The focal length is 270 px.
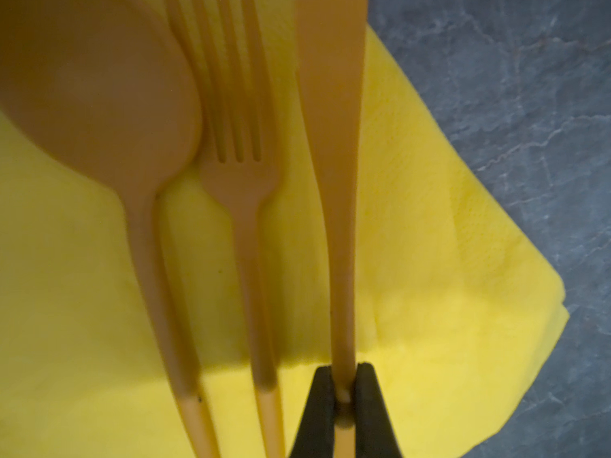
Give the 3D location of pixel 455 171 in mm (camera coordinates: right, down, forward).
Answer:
(51, -18, 87)

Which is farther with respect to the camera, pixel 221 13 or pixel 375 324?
pixel 375 324

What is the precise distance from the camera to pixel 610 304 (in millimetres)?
115

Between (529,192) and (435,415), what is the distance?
0.097m

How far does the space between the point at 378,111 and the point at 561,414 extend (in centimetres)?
18.9

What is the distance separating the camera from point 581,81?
82 millimetres

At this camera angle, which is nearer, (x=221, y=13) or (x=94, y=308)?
(x=221, y=13)

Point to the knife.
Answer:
(333, 114)

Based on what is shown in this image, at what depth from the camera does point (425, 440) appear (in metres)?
0.120

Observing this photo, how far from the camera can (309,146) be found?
3.17 inches

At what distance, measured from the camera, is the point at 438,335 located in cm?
10.2

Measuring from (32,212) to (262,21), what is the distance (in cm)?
7.8

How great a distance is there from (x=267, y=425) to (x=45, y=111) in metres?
0.115

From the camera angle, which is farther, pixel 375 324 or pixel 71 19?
pixel 375 324

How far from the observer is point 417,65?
0.258ft

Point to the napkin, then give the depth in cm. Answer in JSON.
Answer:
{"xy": [428, 240], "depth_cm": 9.2}

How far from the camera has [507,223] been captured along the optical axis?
0.095 metres

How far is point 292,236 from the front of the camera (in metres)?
0.089

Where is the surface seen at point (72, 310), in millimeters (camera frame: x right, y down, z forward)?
(-70, 23, 92)
